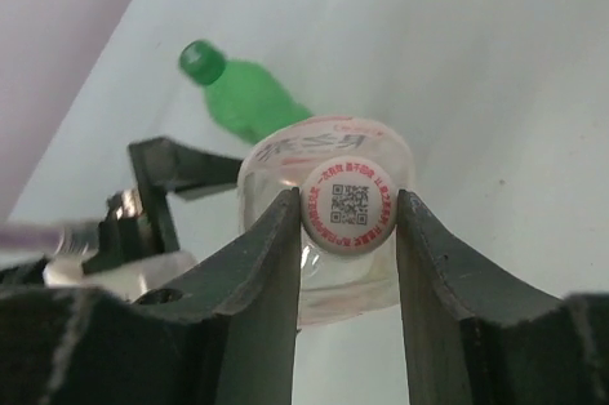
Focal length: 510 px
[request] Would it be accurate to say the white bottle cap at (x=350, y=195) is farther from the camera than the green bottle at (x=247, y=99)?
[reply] no
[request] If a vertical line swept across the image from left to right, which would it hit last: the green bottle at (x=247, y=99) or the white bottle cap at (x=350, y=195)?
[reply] the white bottle cap
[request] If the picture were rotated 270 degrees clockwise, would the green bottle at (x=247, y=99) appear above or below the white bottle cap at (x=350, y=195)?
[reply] below
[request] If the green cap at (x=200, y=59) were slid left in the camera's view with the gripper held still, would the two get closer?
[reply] no
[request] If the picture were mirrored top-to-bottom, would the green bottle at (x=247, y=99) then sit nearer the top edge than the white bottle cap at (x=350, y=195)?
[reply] no
